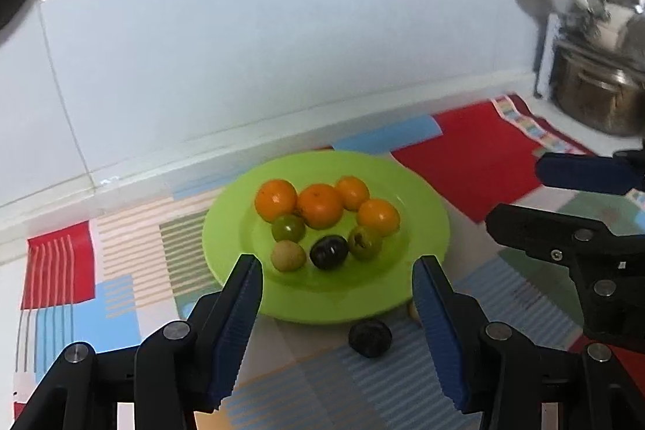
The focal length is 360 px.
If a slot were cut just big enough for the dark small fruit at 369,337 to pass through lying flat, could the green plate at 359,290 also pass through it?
no

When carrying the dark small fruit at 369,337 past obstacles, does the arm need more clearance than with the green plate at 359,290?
no

